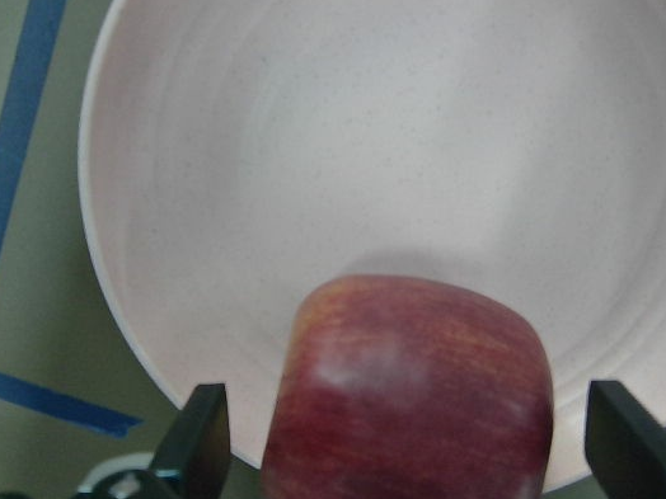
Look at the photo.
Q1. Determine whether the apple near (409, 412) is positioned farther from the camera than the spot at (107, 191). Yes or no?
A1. No

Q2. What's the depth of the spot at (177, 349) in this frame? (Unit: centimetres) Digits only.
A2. 17.5

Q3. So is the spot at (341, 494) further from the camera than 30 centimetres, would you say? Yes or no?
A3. No

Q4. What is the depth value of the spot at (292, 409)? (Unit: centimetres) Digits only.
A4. 13.6

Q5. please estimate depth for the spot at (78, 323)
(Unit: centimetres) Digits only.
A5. 19.8

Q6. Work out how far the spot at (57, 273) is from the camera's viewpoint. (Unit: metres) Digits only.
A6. 0.194

